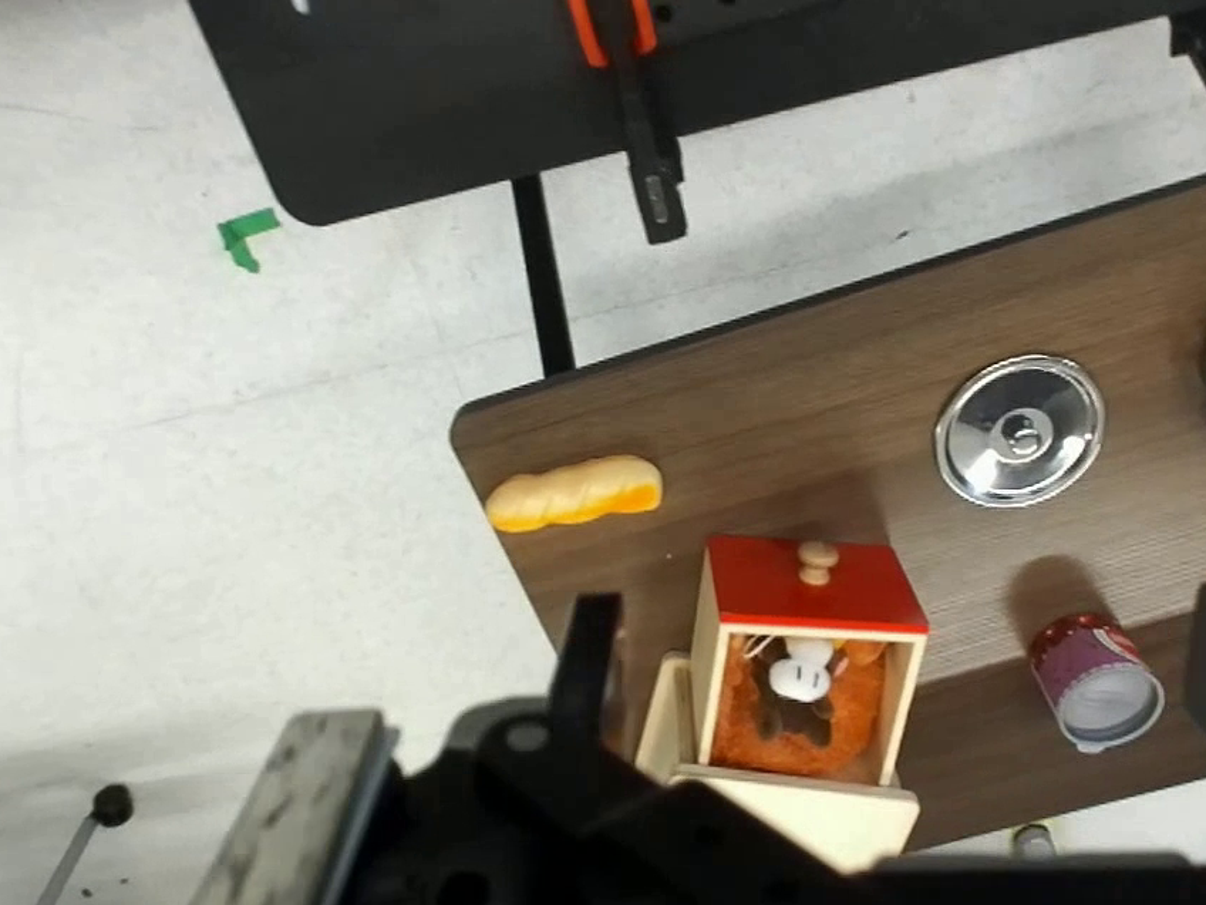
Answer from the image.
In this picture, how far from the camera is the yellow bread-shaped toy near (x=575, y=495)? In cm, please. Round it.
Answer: Depth: 59 cm.
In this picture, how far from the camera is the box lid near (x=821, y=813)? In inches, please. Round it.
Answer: Close to 24 in.
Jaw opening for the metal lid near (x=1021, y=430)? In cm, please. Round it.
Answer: The metal lid near (x=1021, y=430): about 9 cm.
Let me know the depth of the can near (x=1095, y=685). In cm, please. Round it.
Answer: It's about 62 cm away.
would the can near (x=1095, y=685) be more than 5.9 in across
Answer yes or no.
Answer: no
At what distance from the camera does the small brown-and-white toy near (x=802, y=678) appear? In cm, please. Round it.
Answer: That's 60 cm.
